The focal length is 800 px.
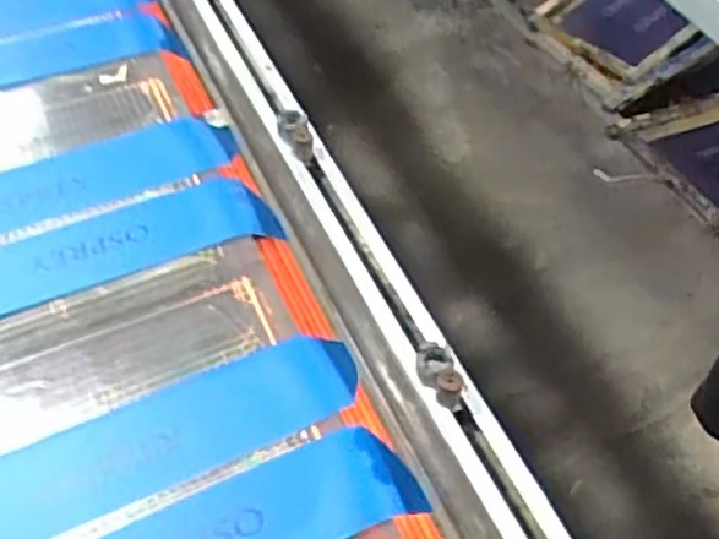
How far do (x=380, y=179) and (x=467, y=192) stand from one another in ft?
1.059

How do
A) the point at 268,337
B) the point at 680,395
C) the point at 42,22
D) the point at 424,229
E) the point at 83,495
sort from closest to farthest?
the point at 83,495 → the point at 268,337 → the point at 42,22 → the point at 680,395 → the point at 424,229

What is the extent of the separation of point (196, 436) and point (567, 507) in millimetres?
902

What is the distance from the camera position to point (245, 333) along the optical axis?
89.9 cm

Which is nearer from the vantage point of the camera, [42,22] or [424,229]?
[42,22]

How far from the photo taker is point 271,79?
109.3 cm

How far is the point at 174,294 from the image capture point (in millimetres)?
950

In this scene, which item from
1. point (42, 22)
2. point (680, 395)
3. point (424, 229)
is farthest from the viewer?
point (424, 229)

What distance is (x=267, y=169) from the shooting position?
1053mm

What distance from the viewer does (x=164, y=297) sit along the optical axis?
949 millimetres

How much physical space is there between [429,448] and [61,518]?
13.34 inches

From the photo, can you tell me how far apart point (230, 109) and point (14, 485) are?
539 millimetres

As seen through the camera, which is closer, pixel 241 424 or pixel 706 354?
pixel 241 424

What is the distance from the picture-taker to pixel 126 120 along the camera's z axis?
3.900 ft

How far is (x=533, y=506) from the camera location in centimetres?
72.4

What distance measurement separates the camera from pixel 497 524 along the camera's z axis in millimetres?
717

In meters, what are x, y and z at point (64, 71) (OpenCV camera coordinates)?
(-0.431, -0.296, 1.324)

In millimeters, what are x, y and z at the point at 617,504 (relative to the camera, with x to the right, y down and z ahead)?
(500, 458, 1492)

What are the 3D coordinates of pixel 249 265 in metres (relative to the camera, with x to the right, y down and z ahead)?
(-0.121, -0.004, 0.967)

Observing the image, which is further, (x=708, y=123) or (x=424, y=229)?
(x=708, y=123)

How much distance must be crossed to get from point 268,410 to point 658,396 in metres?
1.114

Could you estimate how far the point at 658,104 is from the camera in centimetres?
214.4

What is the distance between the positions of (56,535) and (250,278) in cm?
31.6
